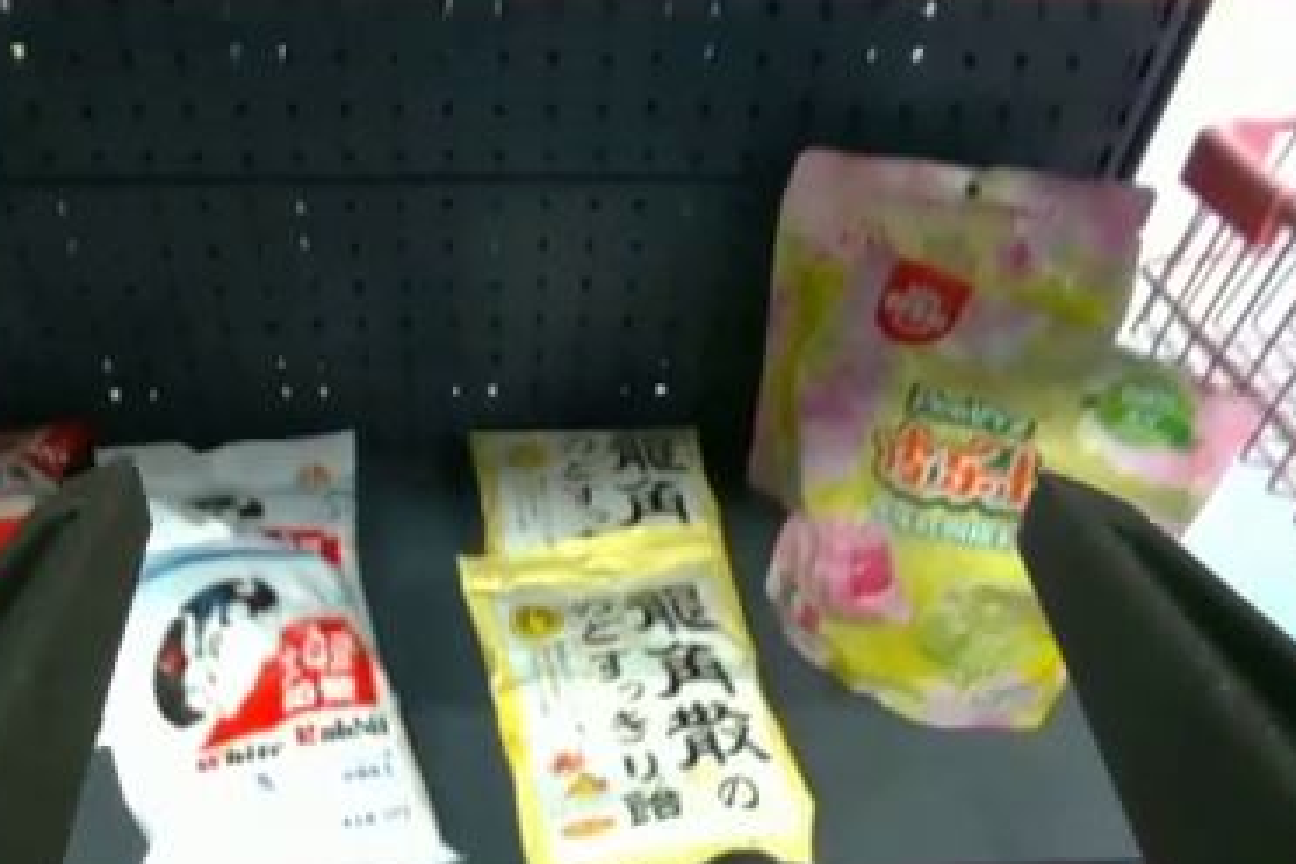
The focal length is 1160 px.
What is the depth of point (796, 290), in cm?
52.0
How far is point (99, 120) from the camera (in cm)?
49.3
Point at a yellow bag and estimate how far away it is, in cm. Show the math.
Position in the image: (653, 764)
Edges: (504, 741), (759, 685)
Size in the image = √((759 − 504)² + (741 − 685)²) = 261 px
True size ≈ 11.2 cm
Depth = focal length × true size / size in the image = 1160 × 11.2 / 261 = 49.8 cm
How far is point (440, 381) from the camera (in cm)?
59.8
